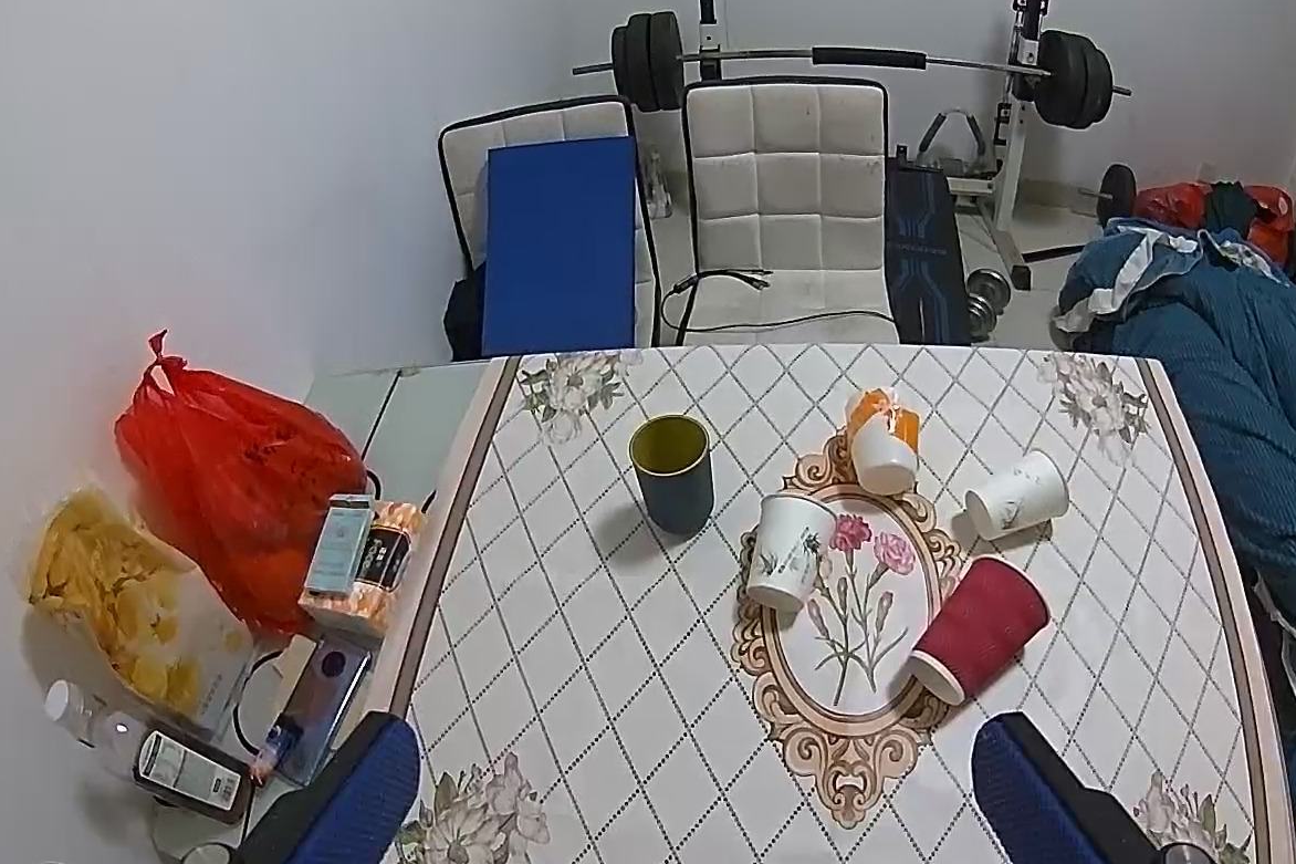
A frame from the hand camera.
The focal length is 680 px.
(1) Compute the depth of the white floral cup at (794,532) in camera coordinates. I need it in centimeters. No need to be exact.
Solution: About 59 centimeters.
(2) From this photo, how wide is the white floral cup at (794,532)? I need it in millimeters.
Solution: About 60 millimeters, judging by the image.
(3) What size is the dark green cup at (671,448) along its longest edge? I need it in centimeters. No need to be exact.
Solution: I'd guess 12 centimeters.
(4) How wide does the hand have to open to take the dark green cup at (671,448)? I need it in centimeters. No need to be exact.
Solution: Maybe 6 centimeters.
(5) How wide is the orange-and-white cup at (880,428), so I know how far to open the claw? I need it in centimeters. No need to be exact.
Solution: Maybe 7 centimeters.
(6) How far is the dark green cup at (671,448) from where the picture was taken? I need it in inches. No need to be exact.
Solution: The camera is 25 inches from the dark green cup at (671,448).
